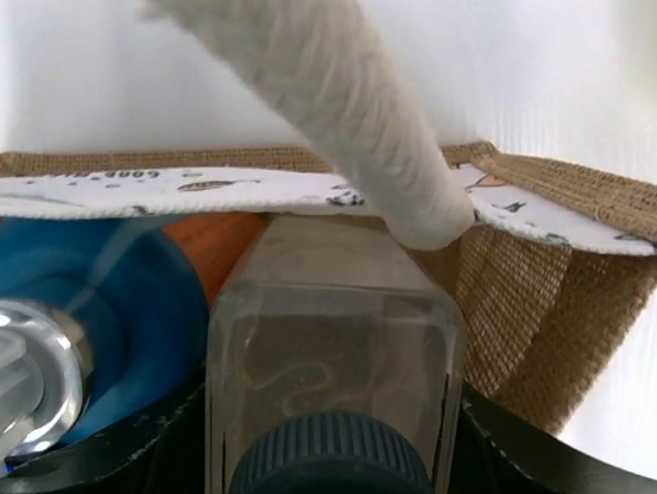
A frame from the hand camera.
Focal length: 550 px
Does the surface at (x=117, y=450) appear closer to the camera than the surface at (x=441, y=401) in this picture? Yes.
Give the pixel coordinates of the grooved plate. I don't see the grooved plate anywhere in the frame.
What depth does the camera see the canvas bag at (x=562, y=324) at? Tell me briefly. Roughly 11.3 cm.
